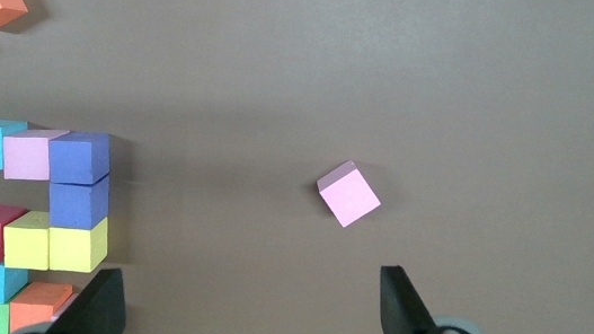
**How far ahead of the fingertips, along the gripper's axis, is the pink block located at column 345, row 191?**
roughly 406 mm

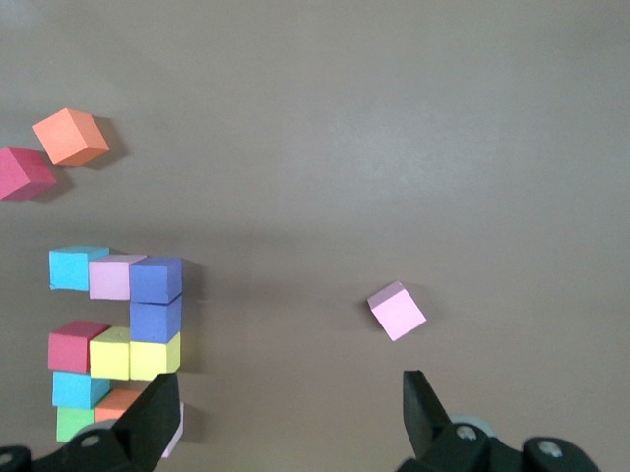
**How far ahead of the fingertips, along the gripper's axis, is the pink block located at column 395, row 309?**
roughly 390 mm

